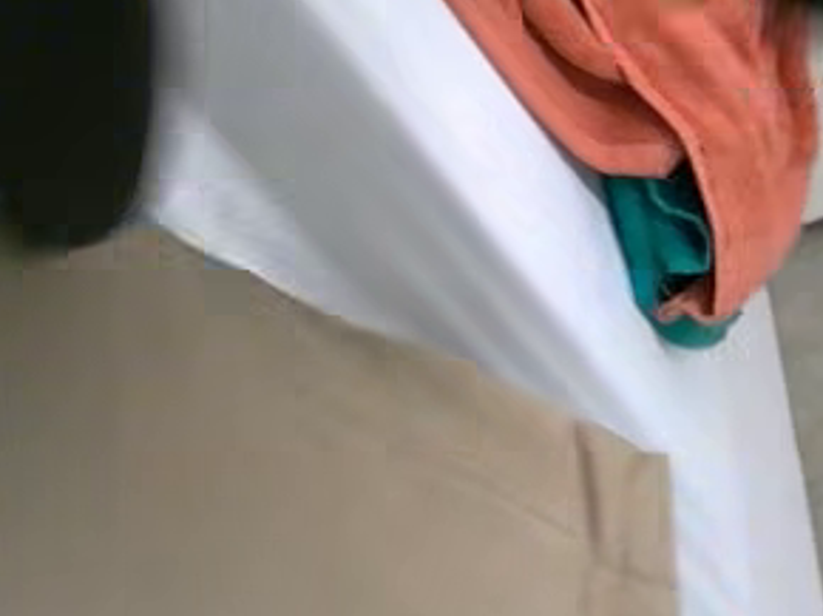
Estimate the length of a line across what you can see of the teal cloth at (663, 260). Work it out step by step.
Physical size ~ 4.1 cm
Opposite edges: (628, 272), (712, 245)
Apparent size = sqrt((712 - 628)**2 + (272 - 245)**2) = 88 px
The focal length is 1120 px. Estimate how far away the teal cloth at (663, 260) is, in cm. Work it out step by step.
Depth = focal length * physical size / apparent size = 1120 * 4.1 / 88 = 52.2 cm
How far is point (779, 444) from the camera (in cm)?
72.8
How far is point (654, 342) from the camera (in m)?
0.529
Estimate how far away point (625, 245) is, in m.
0.526
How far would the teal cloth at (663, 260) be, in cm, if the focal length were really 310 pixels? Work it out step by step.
Depth = focal length * physical size / apparent size = 310 * 4.1 / 88 = 14.4 cm
